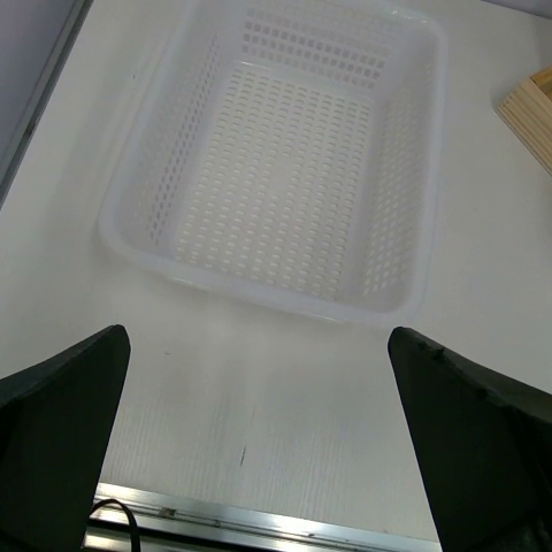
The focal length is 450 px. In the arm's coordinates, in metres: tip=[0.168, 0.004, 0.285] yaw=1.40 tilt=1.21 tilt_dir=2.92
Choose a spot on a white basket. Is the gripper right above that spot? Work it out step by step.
White basket: at (275, 183)
Where the gripper would land: (222, 403)
Gap right in the picture: about 0.046 m
Gap up in the picture: about 0.232 m
Picture right, in the arm's axes = (cos(yaw), sin(yaw)) = (cos(1.40), sin(1.40)) = (0.170, 0.985)
Picture up, in the arm's axes = (-sin(yaw), cos(yaw)) = (-0.985, 0.170)
Move = gap right * picture right + gap up * picture up = 0.046 * (0.170, 0.985) + 0.232 * (-0.985, 0.170) = (-0.221, 0.085) m
Target = tip + move = (0.168, 0.004) + (-0.221, 0.085) = (-0.053, 0.089) m
Length of the move = sqrt((-0.221)^2 + 0.085^2) = 0.237 m
Lined up (within 0.02 m)? 0.237 >= 0.02, so no
